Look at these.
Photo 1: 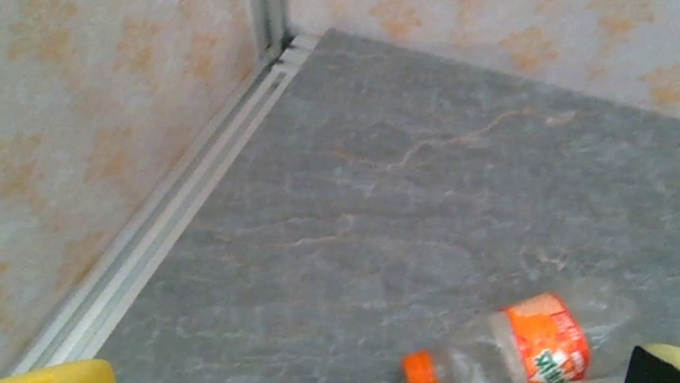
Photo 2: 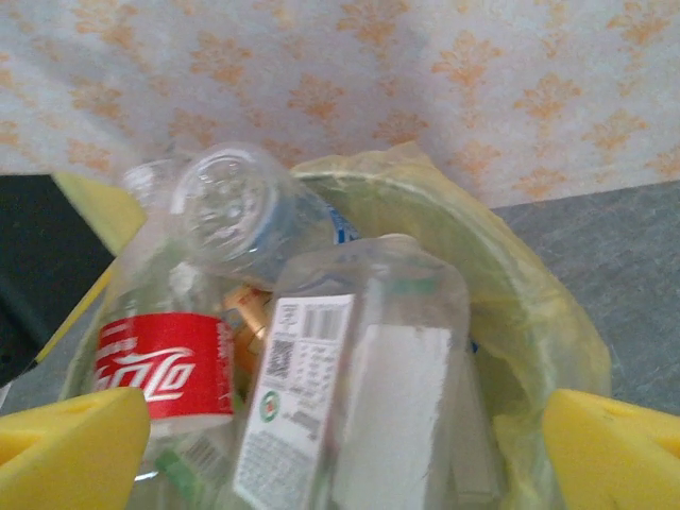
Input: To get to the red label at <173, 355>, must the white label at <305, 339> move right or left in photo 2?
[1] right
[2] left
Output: 2
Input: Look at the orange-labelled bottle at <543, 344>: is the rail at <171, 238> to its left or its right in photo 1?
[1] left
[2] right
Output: 1
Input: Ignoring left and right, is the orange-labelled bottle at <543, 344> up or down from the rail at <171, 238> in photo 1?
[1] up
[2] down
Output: 2
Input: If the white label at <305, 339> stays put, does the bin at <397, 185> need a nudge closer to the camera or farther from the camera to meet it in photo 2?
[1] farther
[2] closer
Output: 2
